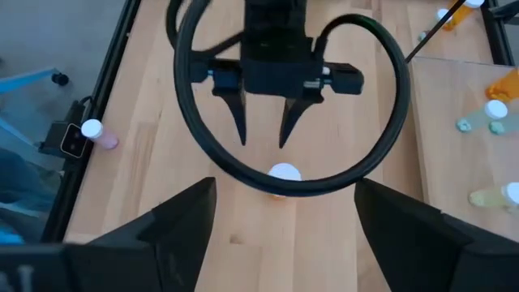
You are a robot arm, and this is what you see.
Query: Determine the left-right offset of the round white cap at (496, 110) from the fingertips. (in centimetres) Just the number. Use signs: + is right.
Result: +31.5
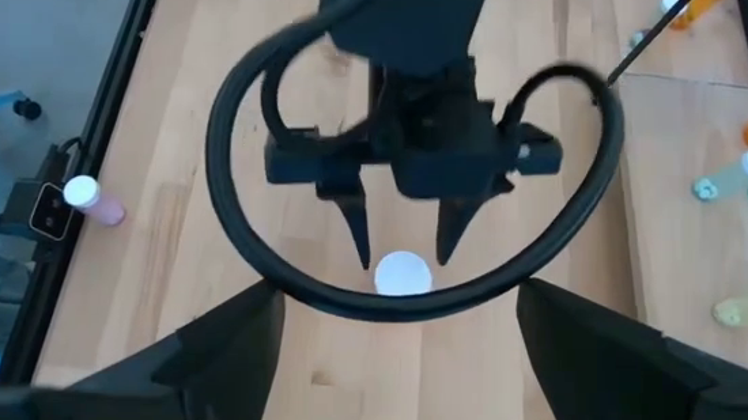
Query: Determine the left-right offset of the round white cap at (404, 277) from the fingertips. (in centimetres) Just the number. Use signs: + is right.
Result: +2.8
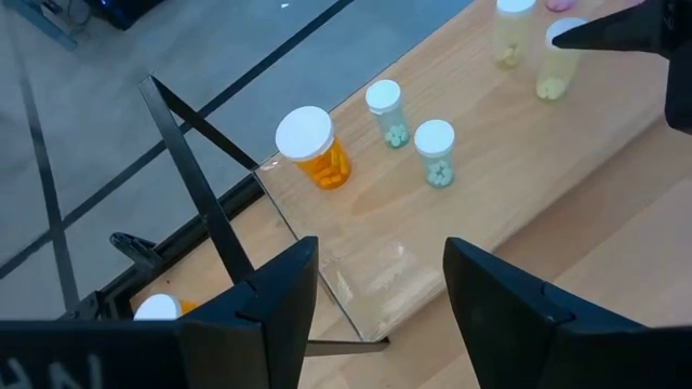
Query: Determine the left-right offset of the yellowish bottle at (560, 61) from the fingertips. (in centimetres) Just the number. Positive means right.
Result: +14.1
